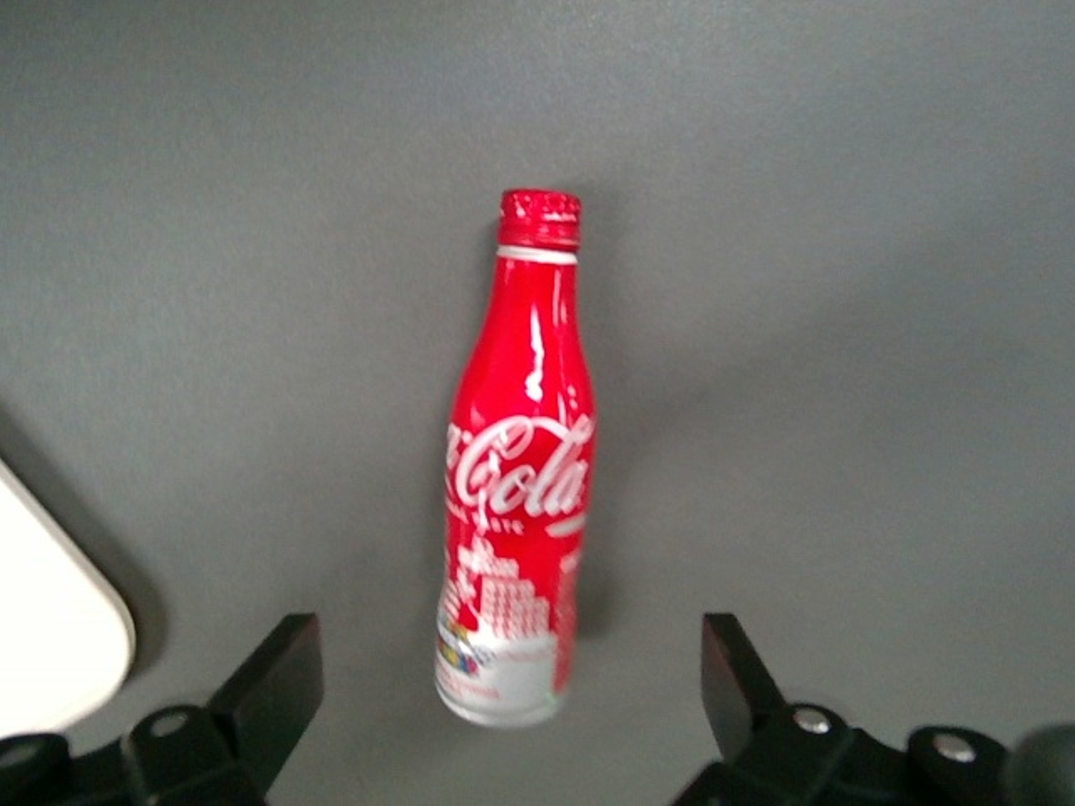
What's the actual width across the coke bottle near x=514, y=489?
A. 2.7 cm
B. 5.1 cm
B

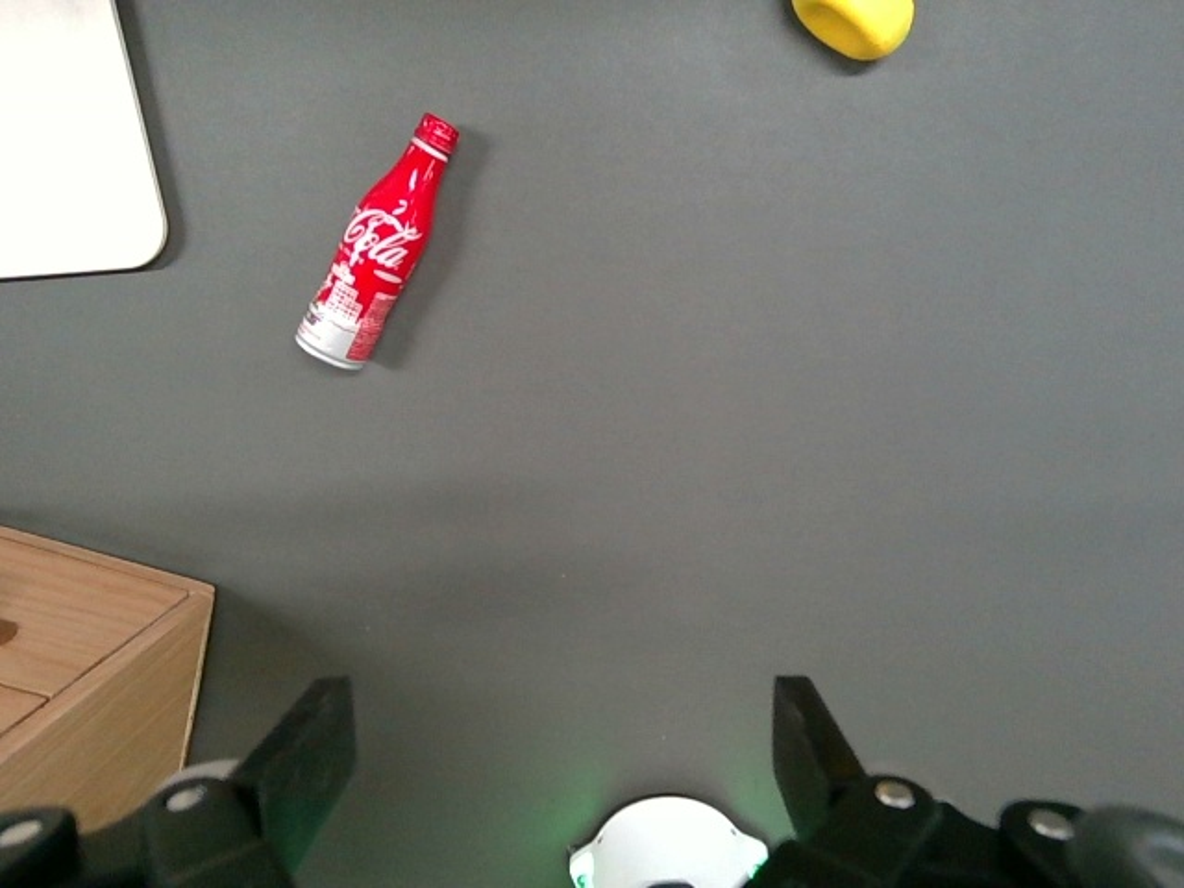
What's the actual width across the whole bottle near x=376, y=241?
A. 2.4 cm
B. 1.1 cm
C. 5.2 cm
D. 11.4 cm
C

